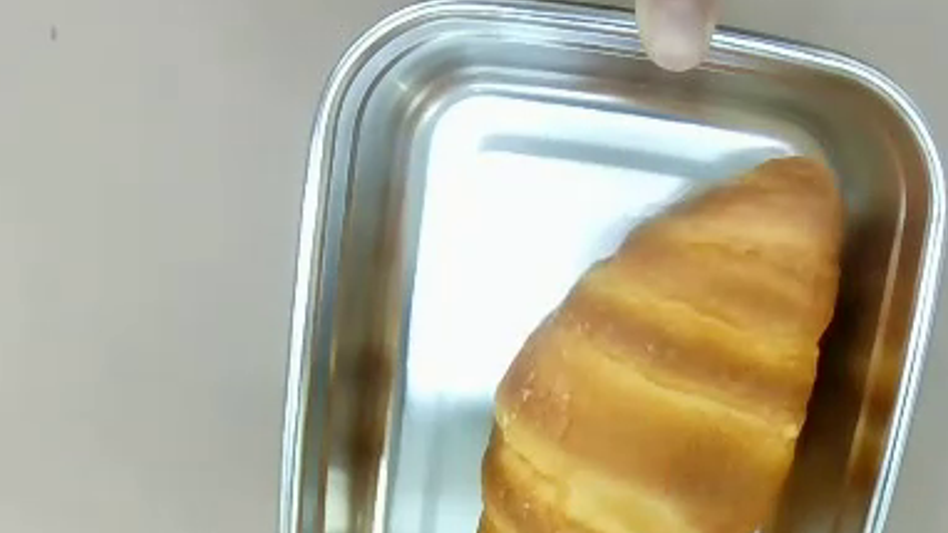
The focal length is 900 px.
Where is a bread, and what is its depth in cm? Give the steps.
Pixel: (648, 422)
Edges: (561, 308), (766, 524)
Span in the image = sqrt((766 - 561)^2 + (524 - 308)^2) = 298 px
Physical span ≈ 6.8 cm
Depth = focal length * physical span / span in the image = 900 * 6.8 / 298 = 20.5 cm
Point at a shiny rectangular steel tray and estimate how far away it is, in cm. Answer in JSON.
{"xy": [492, 132], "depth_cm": 21.8}
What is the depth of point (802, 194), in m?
0.194
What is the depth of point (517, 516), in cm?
20.3
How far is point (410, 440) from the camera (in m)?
0.239
